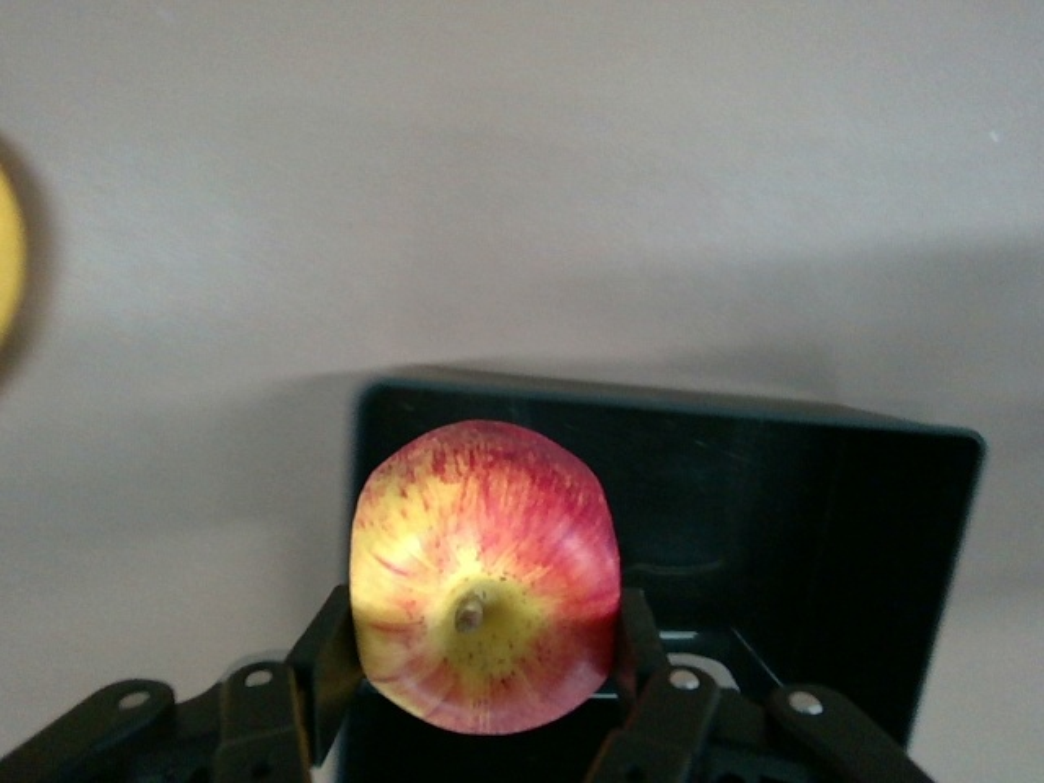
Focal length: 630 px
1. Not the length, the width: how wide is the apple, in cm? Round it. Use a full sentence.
For the apple, the width is 6 cm.
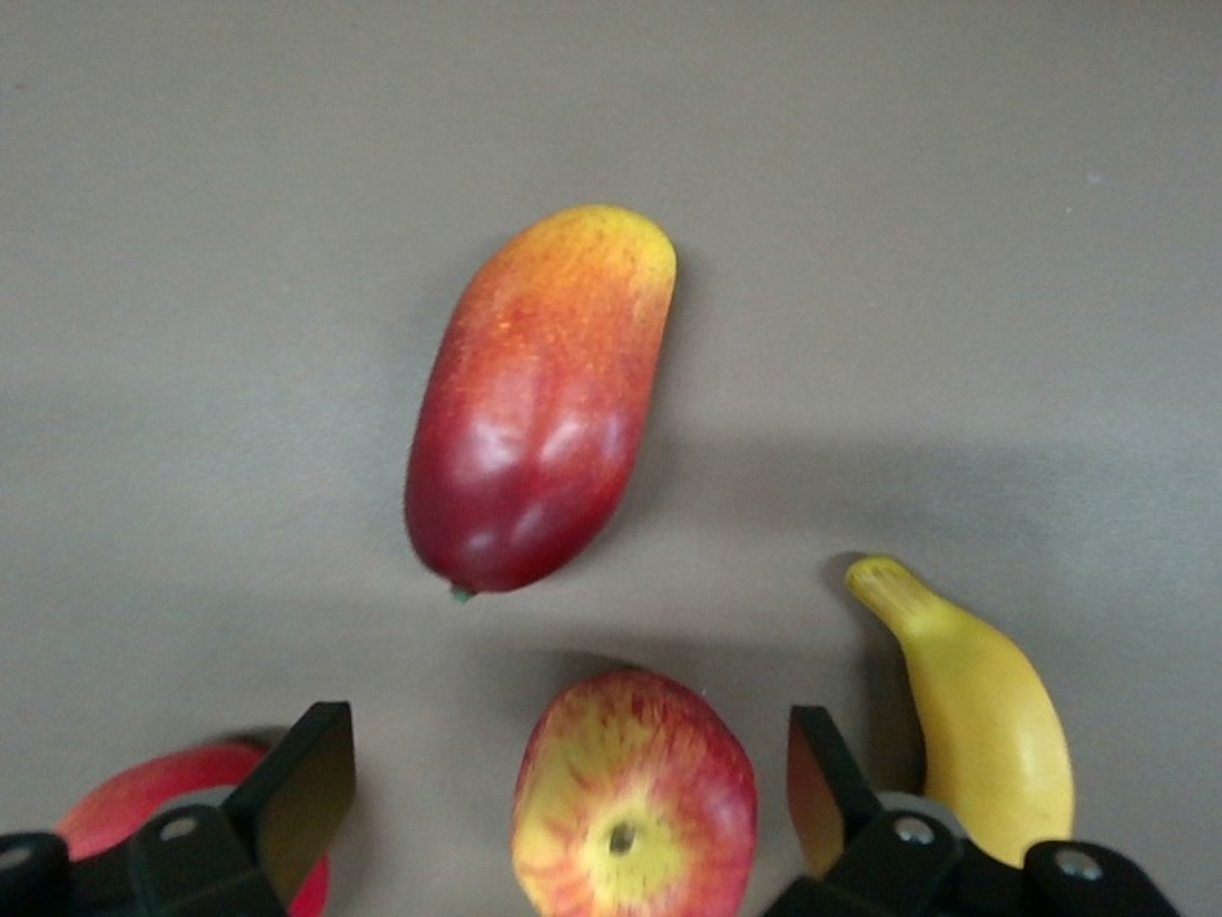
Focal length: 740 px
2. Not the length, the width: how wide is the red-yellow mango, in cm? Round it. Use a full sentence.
For the red-yellow mango, the width is 6 cm.
